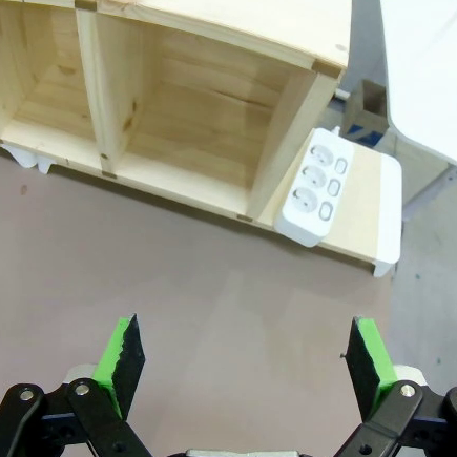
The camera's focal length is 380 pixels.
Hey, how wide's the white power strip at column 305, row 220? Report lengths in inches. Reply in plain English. Edge to edge, the white power strip at column 305, row 220 spans 2.7 inches.
